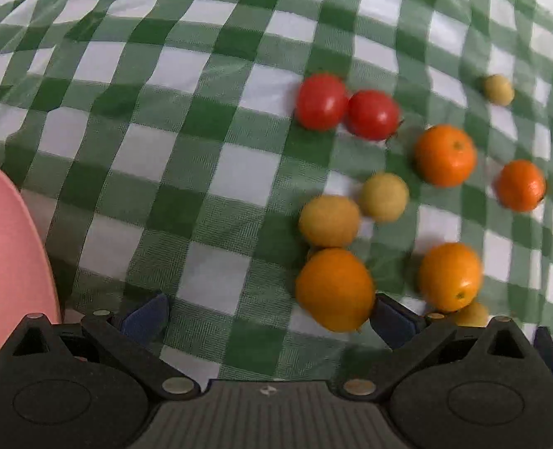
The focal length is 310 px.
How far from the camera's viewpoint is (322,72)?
178mm

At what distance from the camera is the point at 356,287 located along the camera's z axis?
0.434ft

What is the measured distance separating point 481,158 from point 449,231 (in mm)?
68

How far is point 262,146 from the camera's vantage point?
168 millimetres

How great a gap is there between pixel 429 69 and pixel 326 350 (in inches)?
8.25

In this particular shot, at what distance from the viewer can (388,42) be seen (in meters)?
0.192

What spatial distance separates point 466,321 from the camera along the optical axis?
0.483 ft

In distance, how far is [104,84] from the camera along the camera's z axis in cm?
16.1

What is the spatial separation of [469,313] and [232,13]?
0.813 ft

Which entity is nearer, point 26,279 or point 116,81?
point 26,279

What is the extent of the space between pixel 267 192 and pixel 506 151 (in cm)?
19.5

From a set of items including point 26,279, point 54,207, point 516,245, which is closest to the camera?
point 26,279

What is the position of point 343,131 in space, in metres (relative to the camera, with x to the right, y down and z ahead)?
(0.040, -0.055, 0.174)

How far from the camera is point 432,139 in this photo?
16.0 centimetres

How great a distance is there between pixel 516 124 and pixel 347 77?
0.162 metres

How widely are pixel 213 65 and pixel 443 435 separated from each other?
203mm

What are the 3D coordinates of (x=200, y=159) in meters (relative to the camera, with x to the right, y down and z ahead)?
(-0.041, -0.035, 0.163)

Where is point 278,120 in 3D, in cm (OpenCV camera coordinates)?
(0.1, -6.0, 17.2)

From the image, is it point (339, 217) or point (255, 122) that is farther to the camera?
point (255, 122)

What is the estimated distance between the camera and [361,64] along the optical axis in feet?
0.601

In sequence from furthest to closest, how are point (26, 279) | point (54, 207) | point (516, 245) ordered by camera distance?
point (516, 245) → point (54, 207) → point (26, 279)

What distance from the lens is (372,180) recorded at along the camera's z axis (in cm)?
15.7

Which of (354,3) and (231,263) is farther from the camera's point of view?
(354,3)
